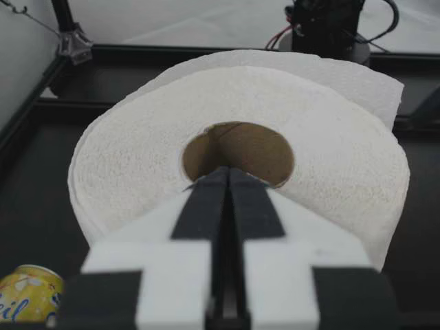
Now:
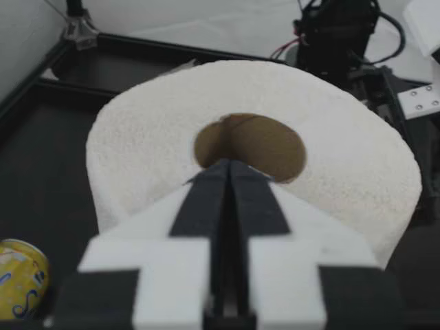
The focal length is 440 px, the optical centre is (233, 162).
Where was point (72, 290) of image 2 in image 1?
on the gripper
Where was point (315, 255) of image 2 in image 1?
on the gripper
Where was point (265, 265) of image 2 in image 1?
moved
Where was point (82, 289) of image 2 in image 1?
on the gripper
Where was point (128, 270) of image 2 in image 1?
on the gripper
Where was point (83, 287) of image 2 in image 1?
on the gripper
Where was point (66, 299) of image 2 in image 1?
on the gripper
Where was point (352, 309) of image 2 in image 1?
on the gripper
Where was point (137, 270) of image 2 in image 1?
on the gripper
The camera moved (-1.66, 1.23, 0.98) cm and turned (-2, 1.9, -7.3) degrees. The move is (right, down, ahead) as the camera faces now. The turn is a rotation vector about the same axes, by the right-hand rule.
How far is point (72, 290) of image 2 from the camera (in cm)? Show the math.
Same point in image 1: it moves with the camera, so can't triangulate
Depth ≈ 6.0 cm
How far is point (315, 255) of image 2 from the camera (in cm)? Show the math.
Same point in image 1: it moves with the camera, so can't triangulate
Depth ≈ 6.7 cm
